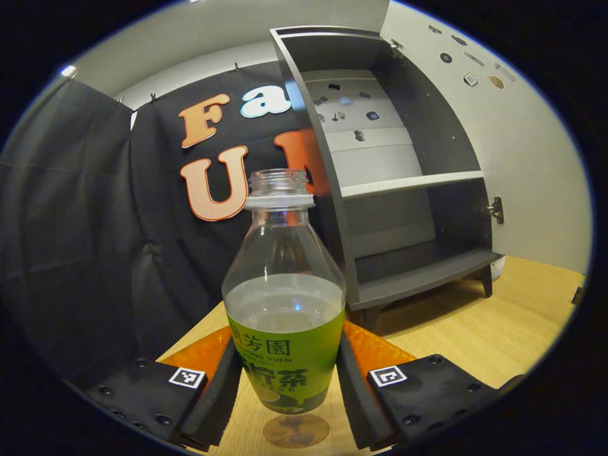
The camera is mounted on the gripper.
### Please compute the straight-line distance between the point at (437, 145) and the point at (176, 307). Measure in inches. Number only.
48.6

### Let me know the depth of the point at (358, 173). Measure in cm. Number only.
58.1

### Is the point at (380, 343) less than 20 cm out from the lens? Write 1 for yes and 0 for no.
1

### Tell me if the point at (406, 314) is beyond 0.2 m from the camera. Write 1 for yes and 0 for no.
1

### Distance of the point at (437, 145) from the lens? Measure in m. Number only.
0.438

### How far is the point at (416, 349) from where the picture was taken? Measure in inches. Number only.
10.5

